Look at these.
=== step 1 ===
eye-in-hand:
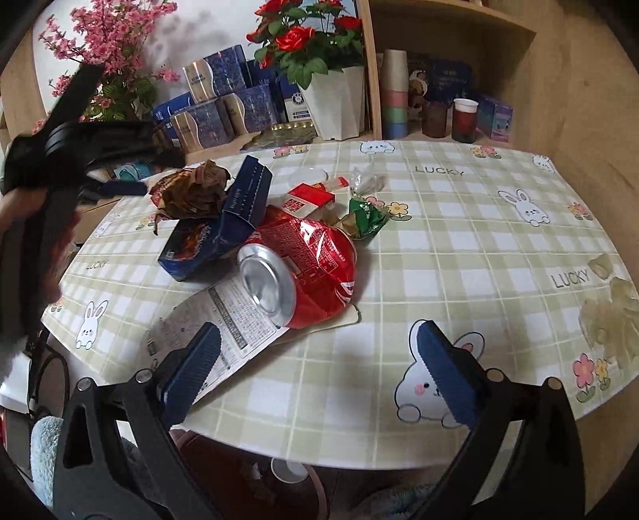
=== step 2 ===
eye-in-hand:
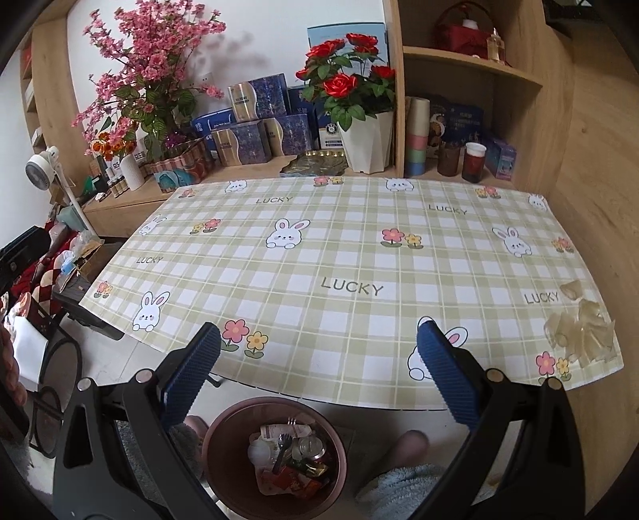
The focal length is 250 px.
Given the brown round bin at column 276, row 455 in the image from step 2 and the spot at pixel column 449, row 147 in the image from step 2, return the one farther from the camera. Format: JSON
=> {"result": "spot at pixel column 449, row 147 in the image from step 2"}
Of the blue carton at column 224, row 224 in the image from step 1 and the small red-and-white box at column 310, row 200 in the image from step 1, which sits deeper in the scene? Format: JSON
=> {"result": "small red-and-white box"}
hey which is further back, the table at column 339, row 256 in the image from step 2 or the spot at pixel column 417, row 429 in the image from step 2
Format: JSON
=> {"result": "spot at pixel column 417, row 429 in the image from step 2"}
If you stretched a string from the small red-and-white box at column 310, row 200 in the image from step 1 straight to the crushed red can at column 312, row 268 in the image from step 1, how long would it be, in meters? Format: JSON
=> {"result_m": 0.116}
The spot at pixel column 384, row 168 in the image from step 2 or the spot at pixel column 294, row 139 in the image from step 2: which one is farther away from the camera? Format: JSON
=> {"result": "spot at pixel column 294, row 139 in the image from step 2"}
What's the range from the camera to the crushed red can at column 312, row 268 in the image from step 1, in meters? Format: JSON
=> {"result_m": 0.216}
